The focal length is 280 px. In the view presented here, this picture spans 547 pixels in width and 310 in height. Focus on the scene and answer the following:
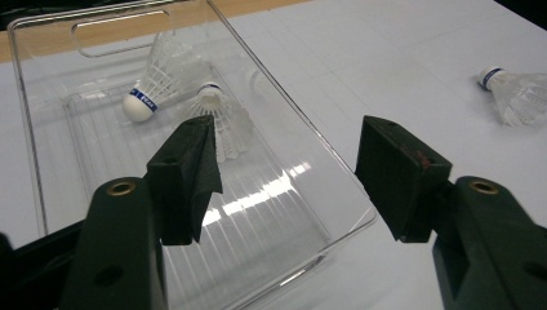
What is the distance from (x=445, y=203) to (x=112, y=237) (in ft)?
0.28

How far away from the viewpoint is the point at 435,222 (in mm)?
81

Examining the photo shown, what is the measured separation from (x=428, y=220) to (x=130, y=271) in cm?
7.9

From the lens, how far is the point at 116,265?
5.3 centimetres

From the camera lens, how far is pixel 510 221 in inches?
2.45

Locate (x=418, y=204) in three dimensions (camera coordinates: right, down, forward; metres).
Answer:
(0.042, 0.014, 0.081)

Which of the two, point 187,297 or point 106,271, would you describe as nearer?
point 106,271

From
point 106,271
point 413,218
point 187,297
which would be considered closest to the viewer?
point 106,271

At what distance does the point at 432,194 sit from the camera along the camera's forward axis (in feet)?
0.26

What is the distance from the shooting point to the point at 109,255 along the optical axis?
55 millimetres

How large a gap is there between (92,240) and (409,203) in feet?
0.27

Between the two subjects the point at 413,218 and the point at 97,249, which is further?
the point at 413,218

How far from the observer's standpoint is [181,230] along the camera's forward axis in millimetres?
82

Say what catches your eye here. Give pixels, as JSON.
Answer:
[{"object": "loose shuttlecock", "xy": [516, 97]}, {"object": "tray floor", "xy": [257, 213]}]

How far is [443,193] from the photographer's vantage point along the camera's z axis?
79 mm

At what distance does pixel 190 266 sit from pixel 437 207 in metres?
0.24

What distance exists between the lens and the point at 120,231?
0.199 ft

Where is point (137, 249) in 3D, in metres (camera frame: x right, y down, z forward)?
(-0.028, 0.019, 0.056)
